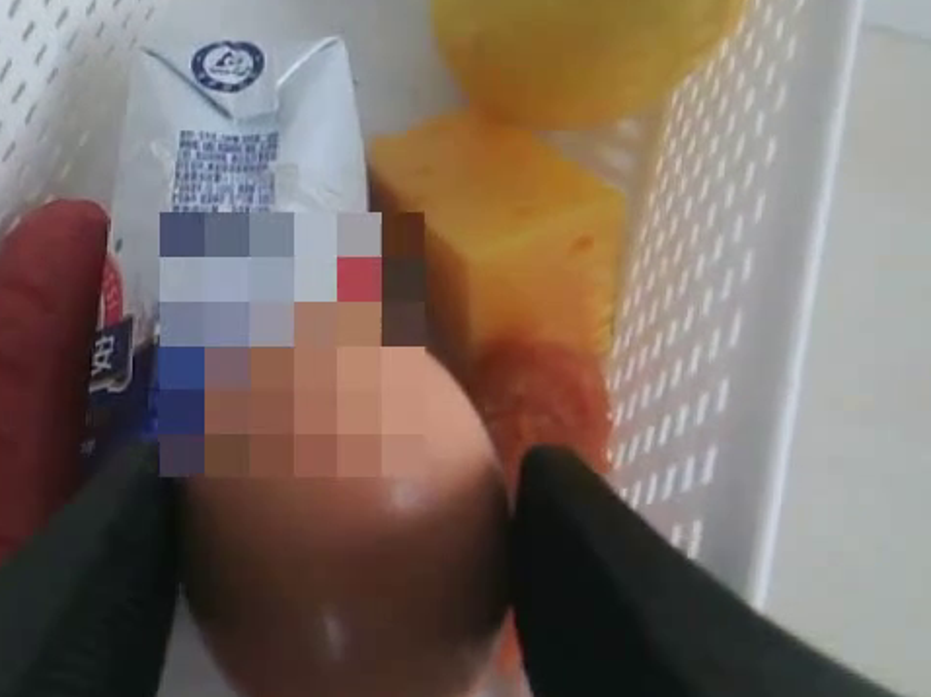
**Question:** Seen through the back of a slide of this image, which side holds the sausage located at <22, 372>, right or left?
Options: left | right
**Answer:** right

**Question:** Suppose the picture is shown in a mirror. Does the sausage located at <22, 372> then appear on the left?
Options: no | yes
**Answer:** no

